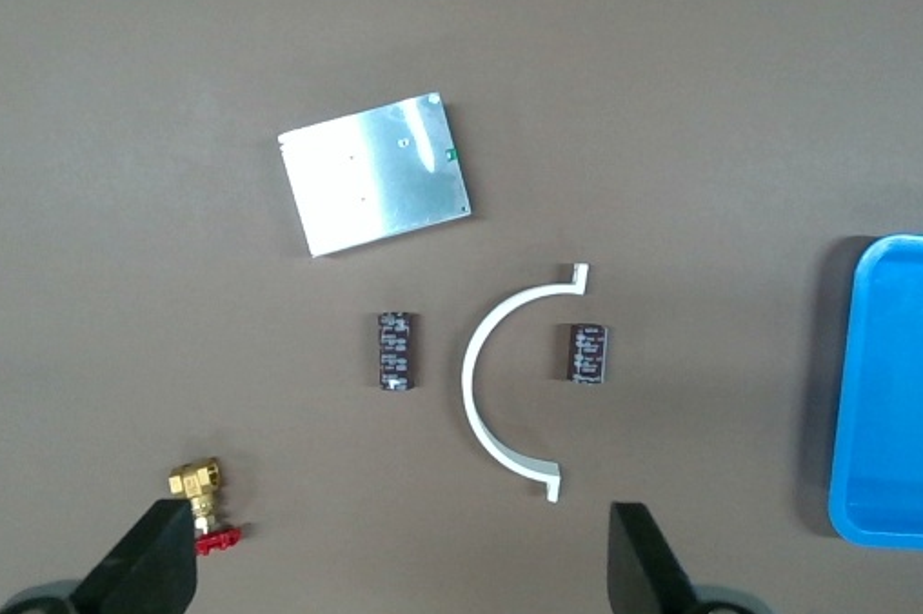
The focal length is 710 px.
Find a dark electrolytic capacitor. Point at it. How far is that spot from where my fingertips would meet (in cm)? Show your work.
Where the fingertips would meet: pixel (401, 541), depth ≈ 16.4 cm
Dark electrolytic capacitor: pixel (589, 355), depth ≈ 57.1 cm
Forward = object depth - fingertip depth = 57.1 - 16.4 = 40.7 cm
Right of the fingertips ≈ 12.7 cm
Down from the fingertips ≈ 0.3 cm
Total distance = √(forward² + right² + down²) = √(40.7² + 12.7² + 0.3²) = 42.6 cm
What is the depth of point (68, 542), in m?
0.604
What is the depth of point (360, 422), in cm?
60.2
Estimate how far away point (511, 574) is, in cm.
61.4
